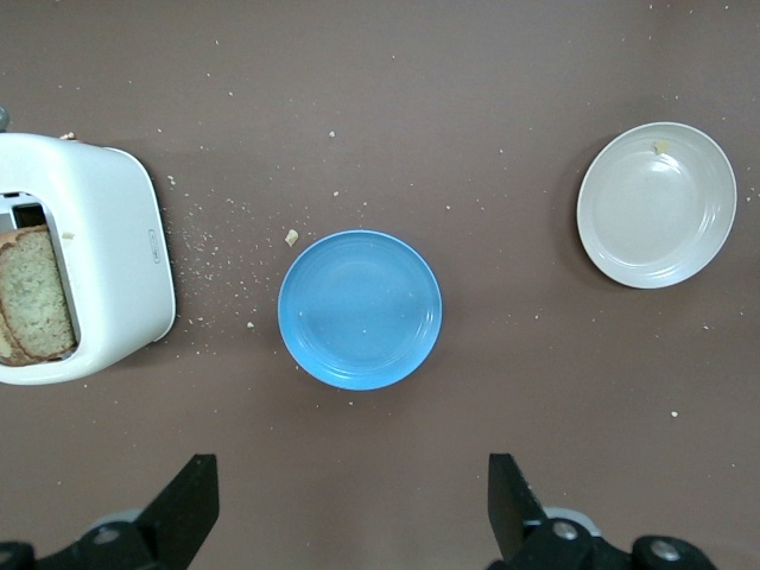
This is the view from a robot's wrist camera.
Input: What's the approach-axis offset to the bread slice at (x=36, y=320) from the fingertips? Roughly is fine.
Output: Counting only the direction the gripper points, the bread slice at (x=36, y=320) is ahead of the jaw tips by 0.24 meters.
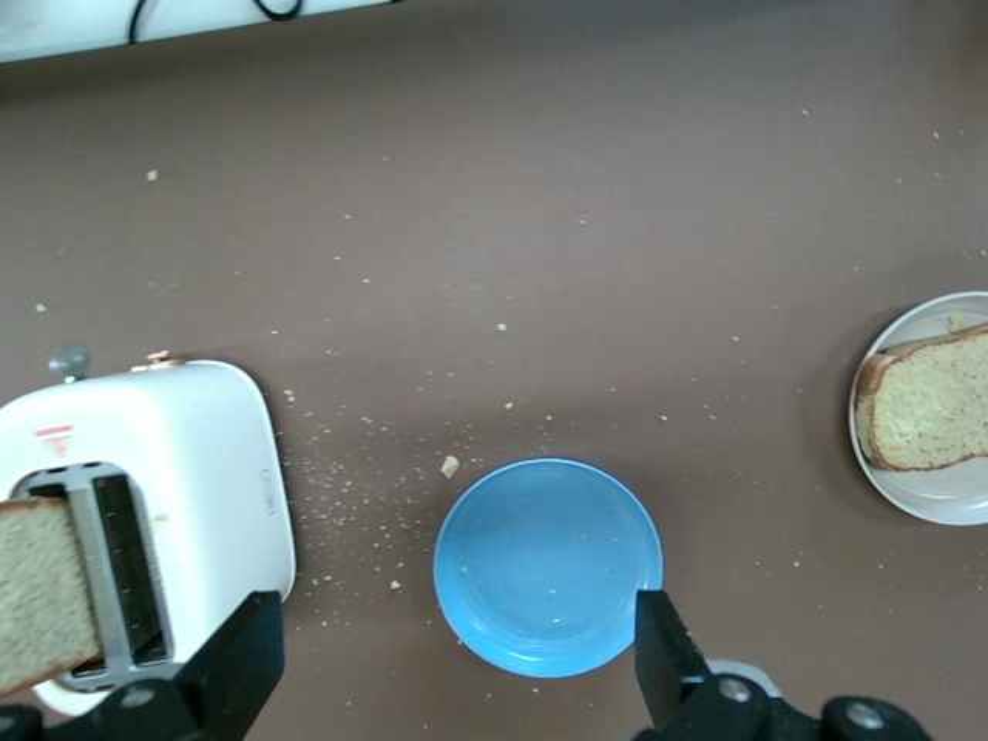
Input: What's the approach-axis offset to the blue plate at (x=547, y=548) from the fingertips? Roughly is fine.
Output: Counting only the direction the gripper points, the blue plate at (x=547, y=548) is ahead of the jaw tips by 0.36 meters.
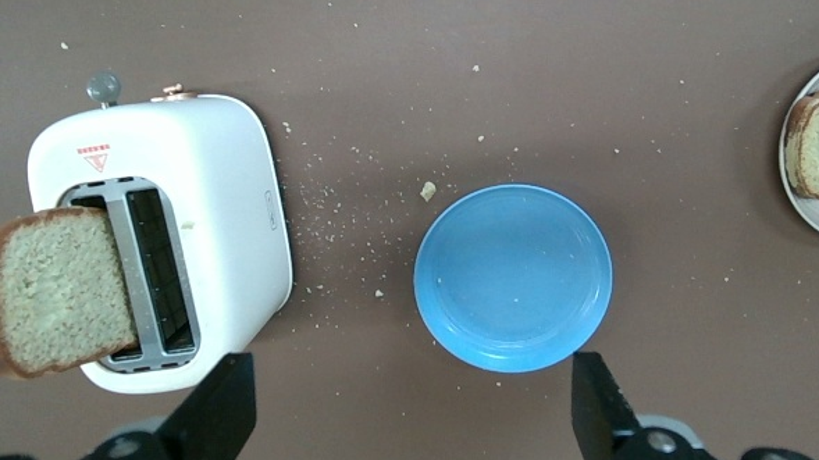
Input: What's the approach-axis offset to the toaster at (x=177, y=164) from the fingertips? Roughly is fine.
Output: Counting only the direction the gripper points, the toaster at (x=177, y=164) is ahead of the jaw tips by 0.23 meters.
